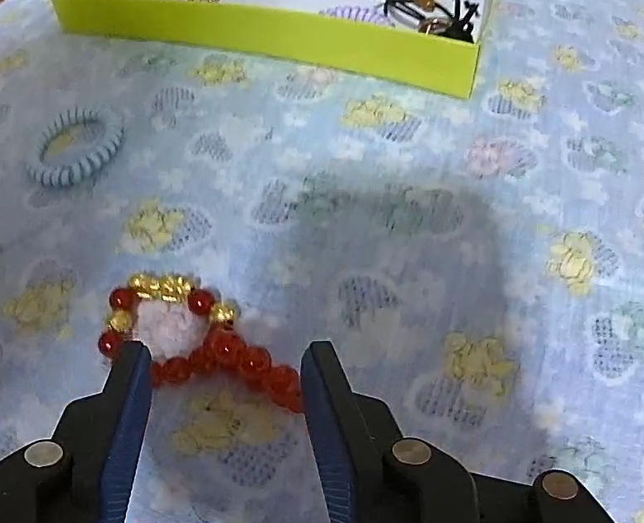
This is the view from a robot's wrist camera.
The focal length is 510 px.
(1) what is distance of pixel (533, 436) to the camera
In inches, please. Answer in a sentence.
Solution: Measured from the camera, pixel (533, 436) is 5.9 in away.
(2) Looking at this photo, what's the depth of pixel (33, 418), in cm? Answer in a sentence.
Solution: The depth of pixel (33, 418) is 15.0 cm.
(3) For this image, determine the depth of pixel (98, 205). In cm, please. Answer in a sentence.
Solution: Pixel (98, 205) is at a depth of 20.4 cm.
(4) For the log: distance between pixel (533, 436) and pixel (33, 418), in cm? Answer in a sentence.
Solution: distance from pixel (533, 436) to pixel (33, 418) is roughly 16.9 cm
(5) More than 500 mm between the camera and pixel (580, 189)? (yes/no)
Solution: No
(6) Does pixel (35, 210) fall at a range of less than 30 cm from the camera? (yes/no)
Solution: Yes
